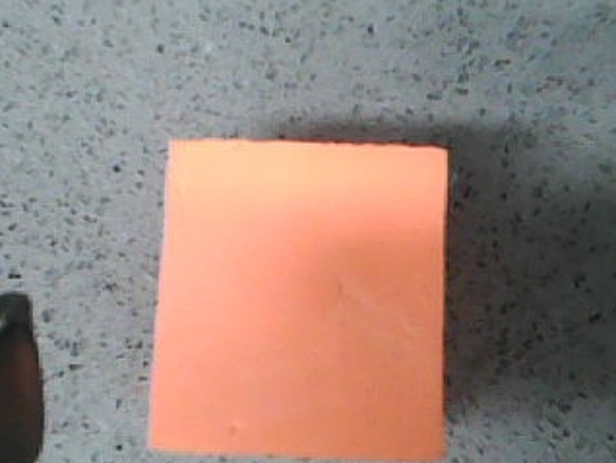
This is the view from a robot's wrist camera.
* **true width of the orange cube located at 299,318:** 5.7 centimetres
